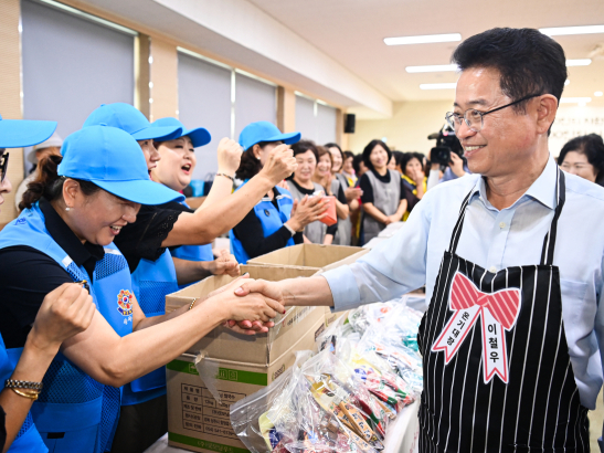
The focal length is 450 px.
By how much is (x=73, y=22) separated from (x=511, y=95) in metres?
4.67

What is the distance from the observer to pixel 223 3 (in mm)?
5370

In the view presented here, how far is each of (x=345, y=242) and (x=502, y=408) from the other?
3.41 metres

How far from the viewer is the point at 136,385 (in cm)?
137

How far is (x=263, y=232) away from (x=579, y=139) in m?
1.91

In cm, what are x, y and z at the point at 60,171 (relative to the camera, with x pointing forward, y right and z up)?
(114, -60, 14)

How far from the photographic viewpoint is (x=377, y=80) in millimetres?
11061

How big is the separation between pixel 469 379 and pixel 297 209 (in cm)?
141

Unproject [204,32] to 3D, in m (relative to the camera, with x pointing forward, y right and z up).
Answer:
(5.30, -1.13, 2.26)

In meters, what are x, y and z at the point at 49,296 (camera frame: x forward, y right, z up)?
(0.88, -0.49, -0.14)

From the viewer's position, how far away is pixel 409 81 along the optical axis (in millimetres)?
11054

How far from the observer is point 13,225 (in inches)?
42.4

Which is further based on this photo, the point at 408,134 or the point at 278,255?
the point at 408,134

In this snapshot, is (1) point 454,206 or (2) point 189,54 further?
(2) point 189,54

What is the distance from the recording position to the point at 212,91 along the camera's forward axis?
22.2 ft

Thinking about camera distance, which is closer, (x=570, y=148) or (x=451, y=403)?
(x=451, y=403)

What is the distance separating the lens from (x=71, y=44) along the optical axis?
444cm

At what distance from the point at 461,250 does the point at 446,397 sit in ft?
1.13

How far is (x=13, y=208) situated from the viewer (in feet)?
12.6

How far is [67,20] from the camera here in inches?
172

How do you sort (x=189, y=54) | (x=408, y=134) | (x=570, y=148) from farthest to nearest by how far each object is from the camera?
(x=408, y=134)
(x=189, y=54)
(x=570, y=148)

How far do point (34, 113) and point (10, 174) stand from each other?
26.9 inches

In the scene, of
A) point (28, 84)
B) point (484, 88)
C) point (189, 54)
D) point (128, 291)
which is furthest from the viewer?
point (189, 54)
